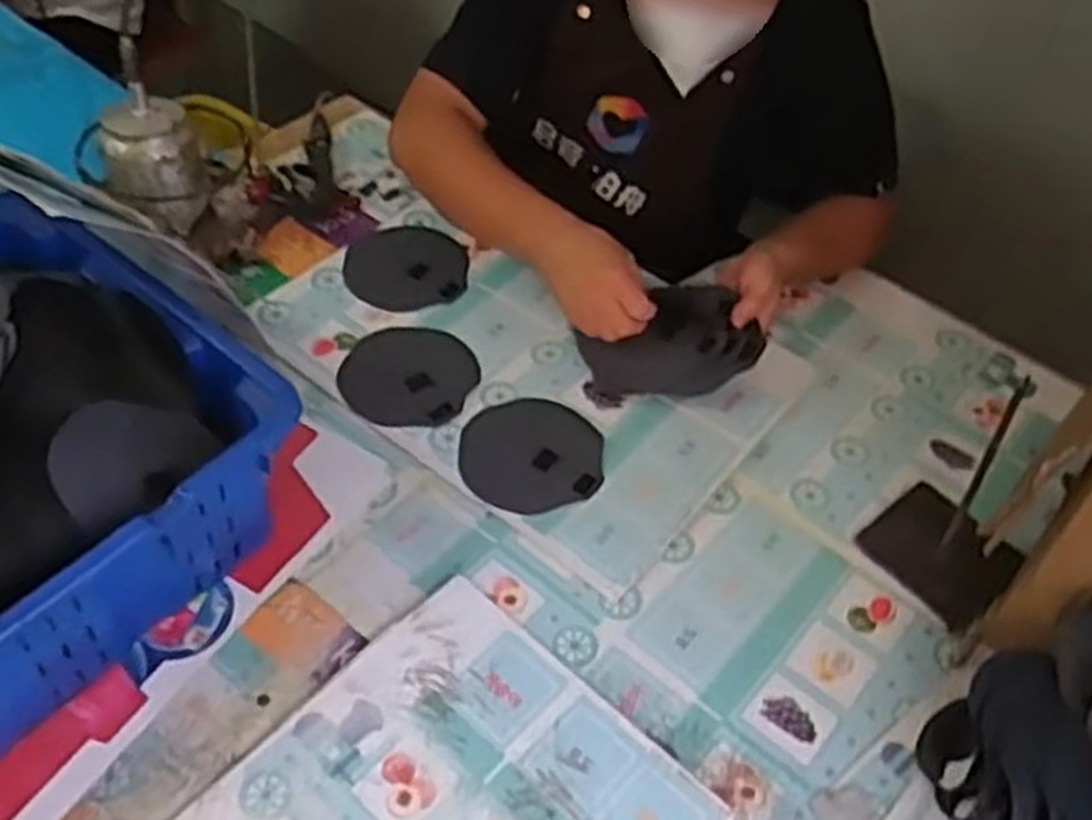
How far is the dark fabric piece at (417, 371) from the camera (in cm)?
110.5
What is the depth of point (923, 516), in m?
0.871
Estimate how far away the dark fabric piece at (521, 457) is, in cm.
104.3
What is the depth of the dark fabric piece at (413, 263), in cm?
121.4
